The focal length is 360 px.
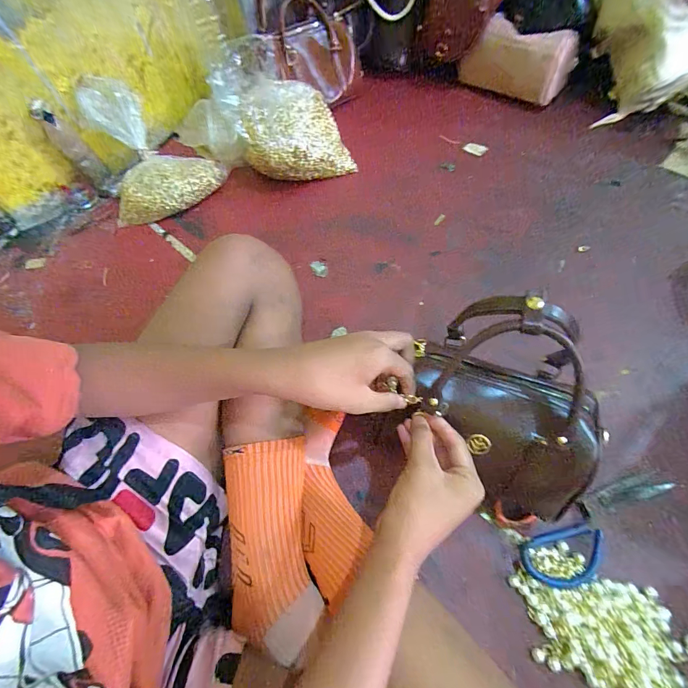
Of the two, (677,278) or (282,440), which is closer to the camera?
(282,440)

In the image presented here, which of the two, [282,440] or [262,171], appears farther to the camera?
[262,171]

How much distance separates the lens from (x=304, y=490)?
1.335ft

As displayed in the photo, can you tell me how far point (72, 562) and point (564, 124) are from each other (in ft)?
3.60

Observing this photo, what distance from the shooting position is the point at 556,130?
0.81m

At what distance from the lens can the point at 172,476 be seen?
0.38 meters

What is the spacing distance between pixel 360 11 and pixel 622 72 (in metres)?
0.60

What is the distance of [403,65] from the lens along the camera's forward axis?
37.06 inches

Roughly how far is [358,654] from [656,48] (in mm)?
1111

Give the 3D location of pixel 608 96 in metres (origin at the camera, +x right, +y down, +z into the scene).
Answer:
(0.591, -0.550, 0.815)

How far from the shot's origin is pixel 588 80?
0.82 m

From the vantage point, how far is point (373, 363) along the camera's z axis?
0.31 m

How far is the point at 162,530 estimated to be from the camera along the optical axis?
35.2 centimetres

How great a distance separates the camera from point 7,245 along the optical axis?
31.00 inches

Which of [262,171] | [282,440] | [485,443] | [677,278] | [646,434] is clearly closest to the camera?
[485,443]

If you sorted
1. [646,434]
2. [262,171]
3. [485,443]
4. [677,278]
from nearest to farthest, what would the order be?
[485,443]
[646,434]
[677,278]
[262,171]

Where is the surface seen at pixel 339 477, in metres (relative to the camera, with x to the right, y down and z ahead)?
(-0.006, 0.182, 0.473)

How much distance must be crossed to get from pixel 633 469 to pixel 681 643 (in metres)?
0.18

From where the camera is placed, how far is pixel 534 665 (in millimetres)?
368

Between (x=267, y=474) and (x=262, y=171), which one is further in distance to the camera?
(x=262, y=171)

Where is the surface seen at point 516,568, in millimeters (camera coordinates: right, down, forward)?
(201, 263, 402)

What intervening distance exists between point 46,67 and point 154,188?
10.23 inches

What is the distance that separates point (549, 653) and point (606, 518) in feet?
0.53
